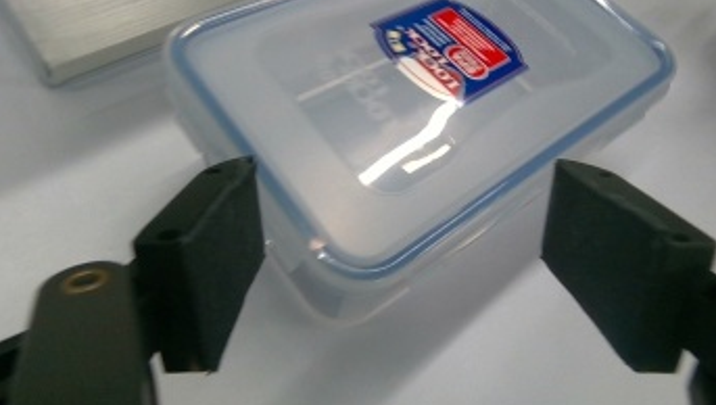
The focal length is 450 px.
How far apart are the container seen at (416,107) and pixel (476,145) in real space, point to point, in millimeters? approx 25 millimetres
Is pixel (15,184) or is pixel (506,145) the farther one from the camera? Probably pixel (15,184).
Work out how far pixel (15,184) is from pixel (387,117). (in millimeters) It comes to 162 millimetres.
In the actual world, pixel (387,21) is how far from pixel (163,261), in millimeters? The distance is about 142 millimetres.
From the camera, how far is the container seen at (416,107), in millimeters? Its depth is about 160 millimetres.
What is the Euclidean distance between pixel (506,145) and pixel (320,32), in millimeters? Straight line: 81 millimetres.
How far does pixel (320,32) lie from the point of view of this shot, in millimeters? Its depth is about 172 millimetres.
